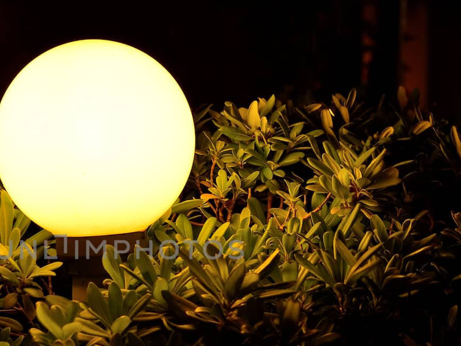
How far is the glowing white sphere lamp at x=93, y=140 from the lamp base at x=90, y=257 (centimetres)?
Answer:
16.8 centimeters
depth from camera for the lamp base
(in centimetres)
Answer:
108.3 centimeters
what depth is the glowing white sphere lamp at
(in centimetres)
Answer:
98.9 centimeters
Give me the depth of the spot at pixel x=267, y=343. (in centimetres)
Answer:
91.0 centimeters
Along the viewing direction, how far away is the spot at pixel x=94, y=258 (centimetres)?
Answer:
108.4 centimeters
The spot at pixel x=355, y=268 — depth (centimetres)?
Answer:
96.8 centimeters
